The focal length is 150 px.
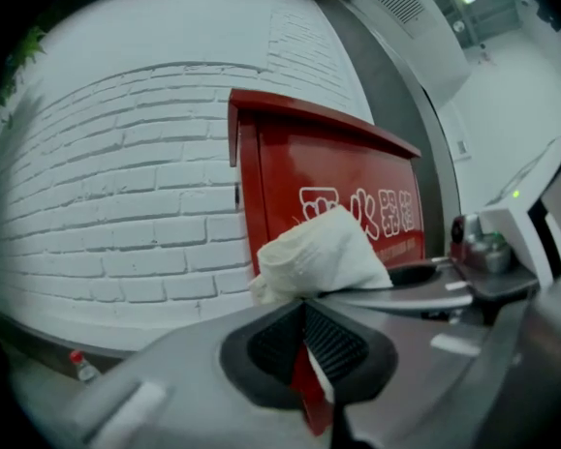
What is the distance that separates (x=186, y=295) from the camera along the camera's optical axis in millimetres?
286

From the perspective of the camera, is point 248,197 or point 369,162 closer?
point 248,197

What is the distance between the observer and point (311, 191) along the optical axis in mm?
136

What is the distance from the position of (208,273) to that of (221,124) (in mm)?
368

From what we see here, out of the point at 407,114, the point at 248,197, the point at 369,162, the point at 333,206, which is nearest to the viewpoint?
the point at 248,197

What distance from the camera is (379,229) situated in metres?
0.16

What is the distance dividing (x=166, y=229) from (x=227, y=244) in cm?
14.2

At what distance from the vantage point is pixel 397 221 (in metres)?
0.18

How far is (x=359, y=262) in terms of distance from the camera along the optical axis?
88mm

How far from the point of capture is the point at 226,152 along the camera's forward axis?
0.33m

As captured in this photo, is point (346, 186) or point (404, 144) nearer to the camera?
point (346, 186)

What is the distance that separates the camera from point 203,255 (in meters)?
0.31

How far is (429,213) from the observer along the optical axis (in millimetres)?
326

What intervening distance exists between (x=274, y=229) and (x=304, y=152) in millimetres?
84

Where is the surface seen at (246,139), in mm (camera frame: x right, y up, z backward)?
(-32, 77, -123)

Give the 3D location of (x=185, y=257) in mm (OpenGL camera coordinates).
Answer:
(-211, -72, -293)

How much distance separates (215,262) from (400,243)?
1.189 feet
